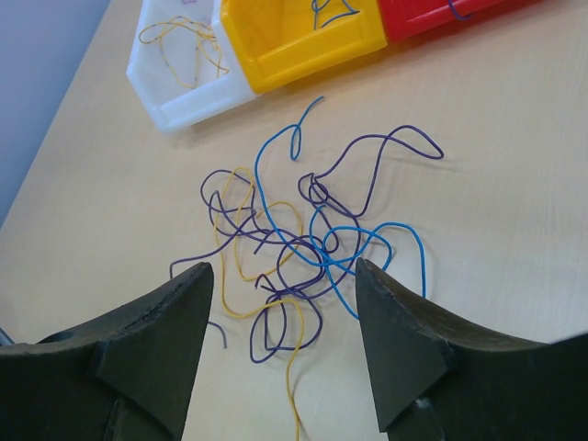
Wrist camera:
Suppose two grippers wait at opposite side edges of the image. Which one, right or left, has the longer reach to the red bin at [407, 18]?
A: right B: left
B
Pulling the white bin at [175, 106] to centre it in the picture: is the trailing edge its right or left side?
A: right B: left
B
